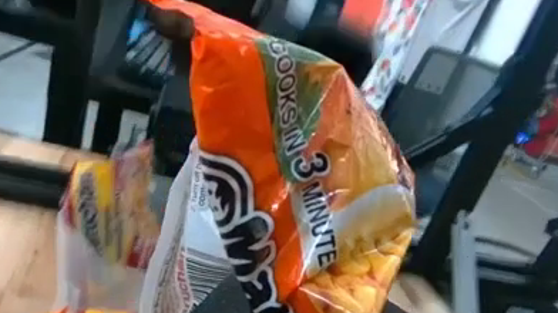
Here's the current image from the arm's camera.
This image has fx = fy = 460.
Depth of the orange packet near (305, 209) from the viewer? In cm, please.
7.6 centimeters
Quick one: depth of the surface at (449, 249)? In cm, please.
60.9 centimeters
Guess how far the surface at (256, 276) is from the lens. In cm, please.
7.3 centimeters
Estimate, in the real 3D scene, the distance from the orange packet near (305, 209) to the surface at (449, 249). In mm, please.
587 millimeters
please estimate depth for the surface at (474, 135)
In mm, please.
567 millimeters
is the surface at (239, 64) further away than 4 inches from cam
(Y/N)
N
